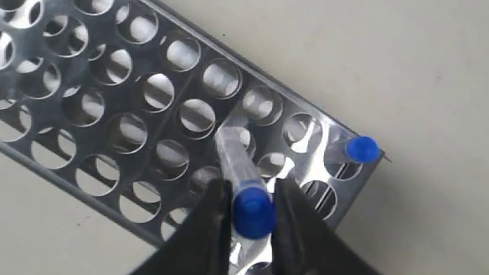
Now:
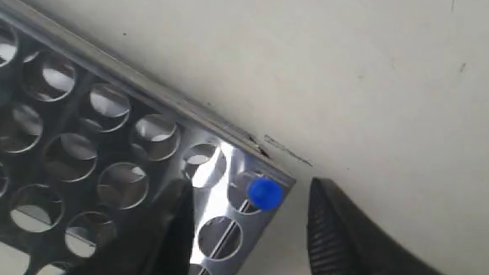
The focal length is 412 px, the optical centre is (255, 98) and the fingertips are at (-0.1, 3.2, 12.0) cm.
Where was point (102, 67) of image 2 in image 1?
[221, 45]
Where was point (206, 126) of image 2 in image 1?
[305, 98]
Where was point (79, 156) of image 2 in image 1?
[203, 118]
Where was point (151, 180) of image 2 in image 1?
[258, 144]
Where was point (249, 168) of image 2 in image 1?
[344, 138]
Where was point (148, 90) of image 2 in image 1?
[257, 65]
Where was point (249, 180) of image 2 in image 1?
[345, 143]
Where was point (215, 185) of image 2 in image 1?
[313, 152]
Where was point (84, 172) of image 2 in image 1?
[206, 132]
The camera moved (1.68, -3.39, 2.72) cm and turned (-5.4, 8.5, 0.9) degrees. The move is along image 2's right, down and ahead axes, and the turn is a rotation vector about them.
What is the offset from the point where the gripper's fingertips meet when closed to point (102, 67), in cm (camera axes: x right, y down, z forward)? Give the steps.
In image 1: (221, 45)
Lens distortion: small
Corrected for the turn = (221, 45) rotated by (5.4, -8.5, -0.9) degrees = (156, 4)
Disparity in y = 4 - 67 = -63 px
Pixels from centre = 4 - 98 = -94 px
Depth = (focal length * move down - pixels from centre * move ahead) / disparity = (412 * (-3.39) - (-94) * 2.72) / (-63) = (-1396.68 - (-255.68)) / (-63) = -1141 / (-63) = 18.1 cm
Right of the camera = (x - centre x) * depth / focal length = (102 - 255) * 18.1 / 412 = -6.7 cm
Down from the camera = (y - centre y) * depth / focal length = (67 - 98) * 18.1 / 412 = -1.4 cm
From the fingertips = (right, down, depth) - fingertips = (-6.7, -1.4, 18.1) - (-0.1, 3.2, 12.0) = (-6.6, -4.6, 6.1) cm
If I closed now, would that point be between the fingertips? no
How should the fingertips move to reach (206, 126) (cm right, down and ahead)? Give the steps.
In image 1: (305, 98)
Lens distortion: small
Corrected for the turn = (305, 98) rotated by (5.4, -8.5, -0.9) degrees = (243, 59)
Disparity in y = 59 - 126 = -67 px
Pixels from centre = 59 - 98 = -39 px
Depth = (focal length * move down - pixels from centre * move ahead) / disparity = (412 * (-3.39) - (-39) * 2.72) / (-67) = (-1396.68 - (-106.08)) / (-67) = -1290.6 / (-67) = 19.3 cm
Right of the camera = (x - centre x) * depth / focal length = (206 - 255) * 19.3 / 412 = -2.3 cm
Down from the camera = (y - centre y) * depth / focal length = (126 - 98) * 19.3 / 412 = 1.3 cm
From the fingertips = (right, down, depth) - fingertips = (-2.3, 1.3, 19.3) - (-0.1, 3.2, 12.0) = (-2.2, -1.9, 7.3) cm
If I closed now, would that point be between the fingertips? no
